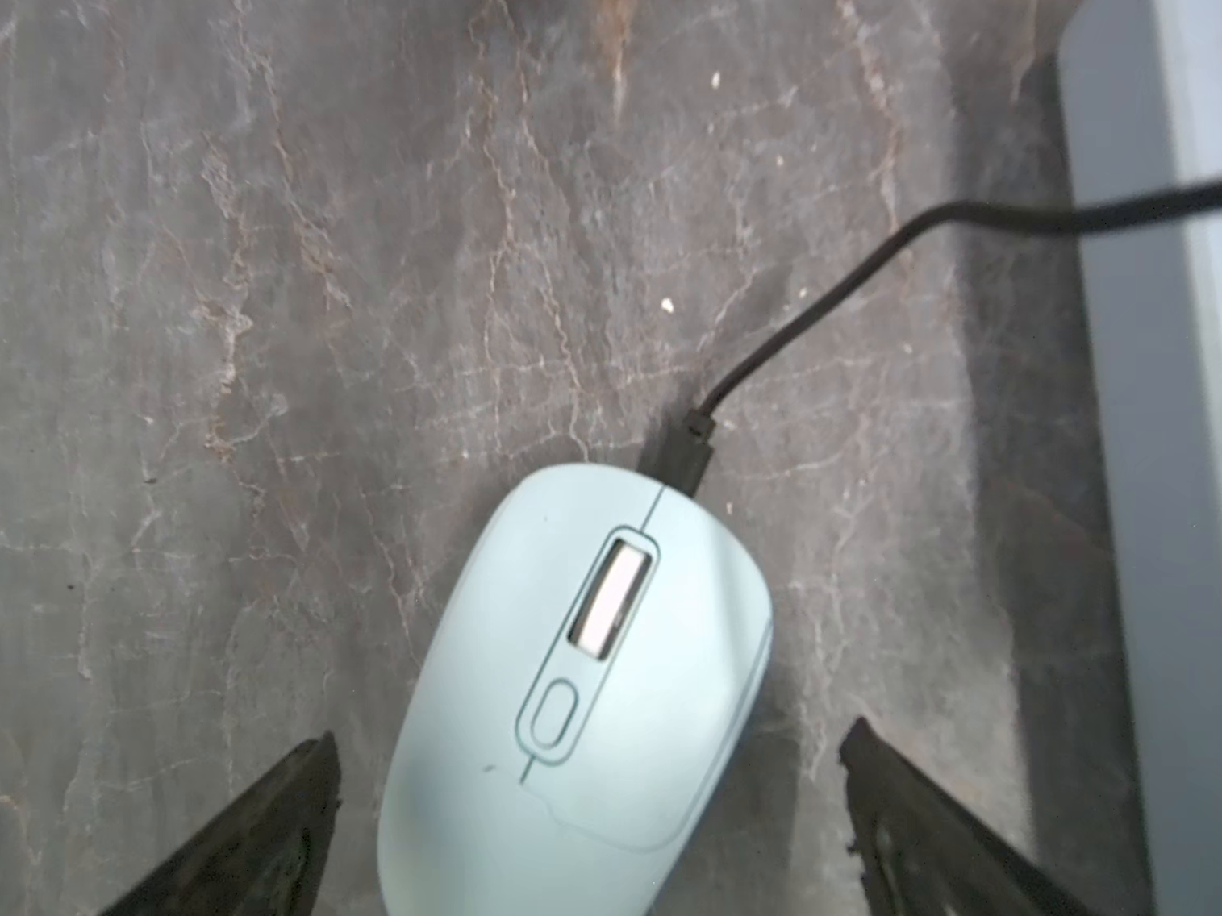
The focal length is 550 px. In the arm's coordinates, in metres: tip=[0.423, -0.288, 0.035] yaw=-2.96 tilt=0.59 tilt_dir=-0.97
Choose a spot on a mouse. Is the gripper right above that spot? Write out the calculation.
Mouse: at (577, 668)
Spot straight below the gripper: (589, 760)
Gap right in the image ≈ -0.001 m
Gap up in the image ≈ 0.016 m
Image right, in the arm's axes = (cos(yaw), sin(yaw)) = (cos(-2.96), sin(-2.96)) = (-0.984, -0.181)
Image up, in the arm's axes = (-sin(yaw), cos(yaw)) = (0.181, -0.984)
Move = gap right × image right + gap up × image up = -0.001 × (-0.984, -0.181) + 0.016 × (0.181, -0.984) = (0.004, -0.016) m
Goal = tip + move = (0.423, -0.288) + (0.004, -0.016) = (0.427, -0.304) m
Distance to move = √(0.004² + (-0.016)²) = 0.016 m
Lined up (within 0.02 m)? 0.016 < 0.02, so yes
